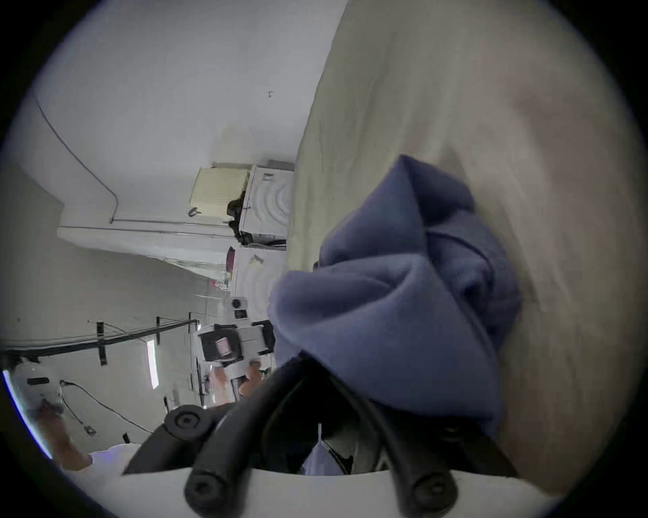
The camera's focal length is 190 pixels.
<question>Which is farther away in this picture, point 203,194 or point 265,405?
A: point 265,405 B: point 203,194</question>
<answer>B</answer>
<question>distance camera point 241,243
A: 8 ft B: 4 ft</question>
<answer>B</answer>
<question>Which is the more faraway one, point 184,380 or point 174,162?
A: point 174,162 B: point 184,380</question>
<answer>B</answer>
